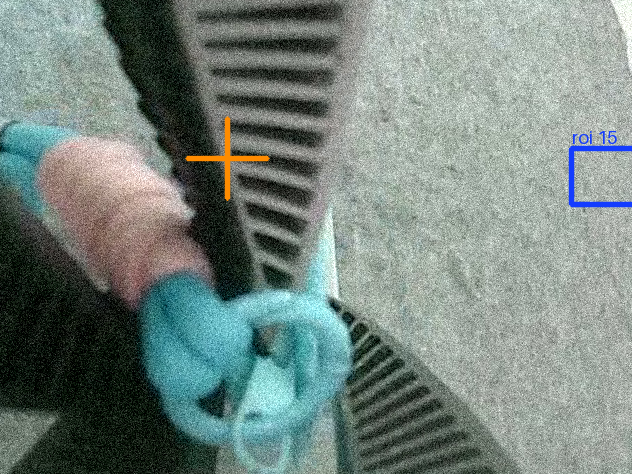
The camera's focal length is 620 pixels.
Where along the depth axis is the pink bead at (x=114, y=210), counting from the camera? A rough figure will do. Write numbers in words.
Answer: four inches
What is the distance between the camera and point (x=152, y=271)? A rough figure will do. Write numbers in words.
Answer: four inches
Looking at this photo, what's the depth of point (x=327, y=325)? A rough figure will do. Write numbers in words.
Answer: four inches
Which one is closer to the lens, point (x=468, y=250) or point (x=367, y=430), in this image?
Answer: point (x=367, y=430)
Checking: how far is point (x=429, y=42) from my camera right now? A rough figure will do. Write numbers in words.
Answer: fourteen inches
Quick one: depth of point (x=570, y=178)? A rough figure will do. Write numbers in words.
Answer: sixteen inches
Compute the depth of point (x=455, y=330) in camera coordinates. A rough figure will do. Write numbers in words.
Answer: thirteen inches
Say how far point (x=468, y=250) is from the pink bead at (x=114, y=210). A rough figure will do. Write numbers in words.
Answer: ten inches
